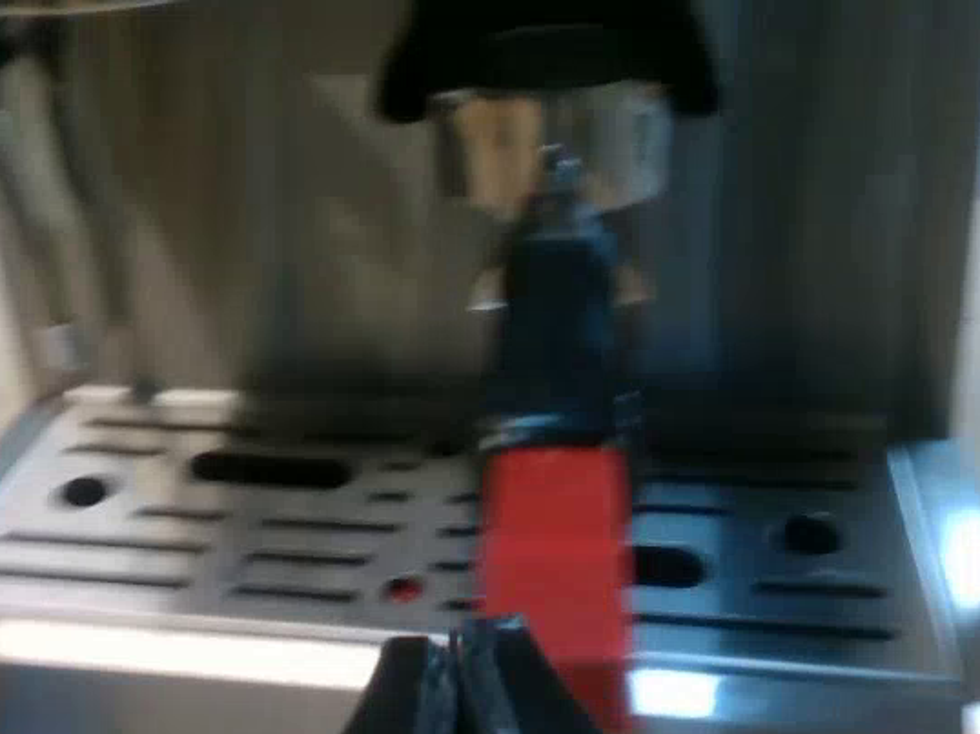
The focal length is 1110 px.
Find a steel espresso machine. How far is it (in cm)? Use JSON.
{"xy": [296, 308], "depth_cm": 37.1}
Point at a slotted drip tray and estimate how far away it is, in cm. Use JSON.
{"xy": [183, 514], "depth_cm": 34.4}
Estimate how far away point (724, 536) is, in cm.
31.7
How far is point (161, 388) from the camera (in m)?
0.399
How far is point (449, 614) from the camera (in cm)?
29.9
